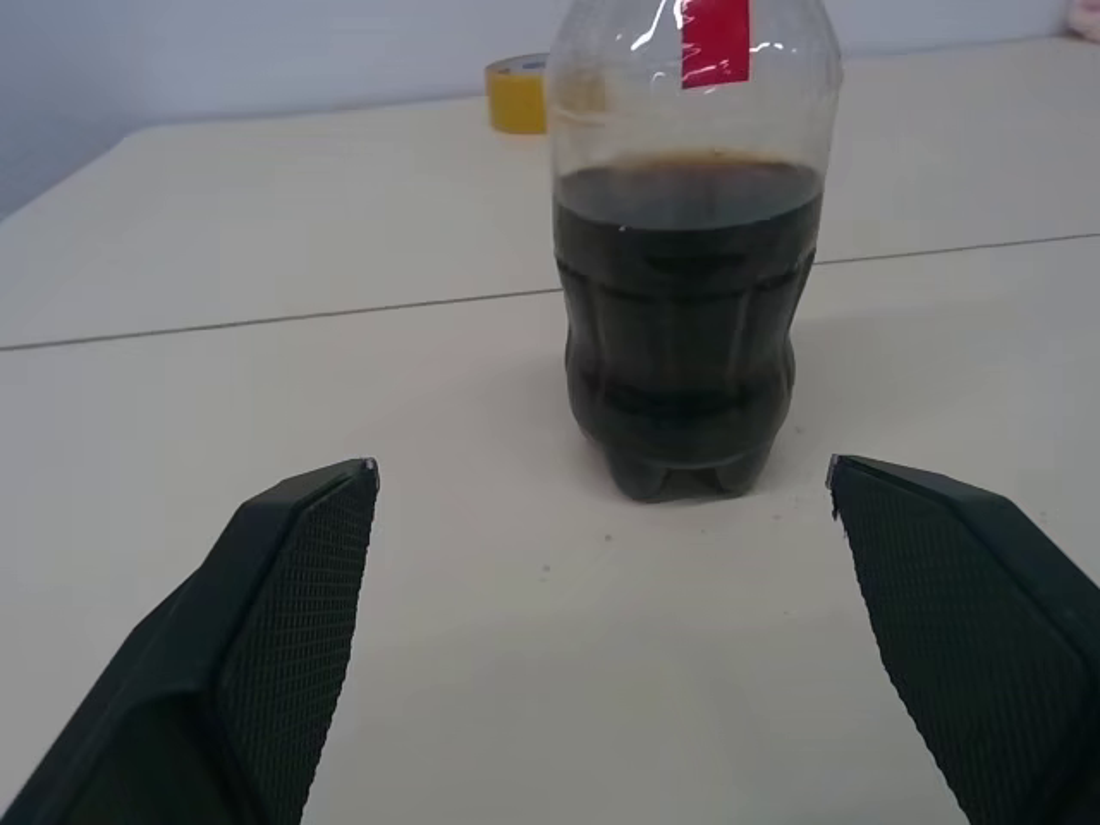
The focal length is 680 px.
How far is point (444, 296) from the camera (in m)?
0.303
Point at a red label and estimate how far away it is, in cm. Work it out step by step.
Position in the image: (715, 24)
Edge pixels: (683, 44), (750, 44)
Span in the image = 750 − 683 = 67 px
Real span ≈ 1.4 cm
Depth = focal length × real span ÷ span in the image = 680 × 1.4 ÷ 67 = 14.2 cm
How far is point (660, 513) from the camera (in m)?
0.195
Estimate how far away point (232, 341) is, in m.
0.287
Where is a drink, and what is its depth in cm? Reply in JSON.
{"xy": [684, 250], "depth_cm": 14.8}
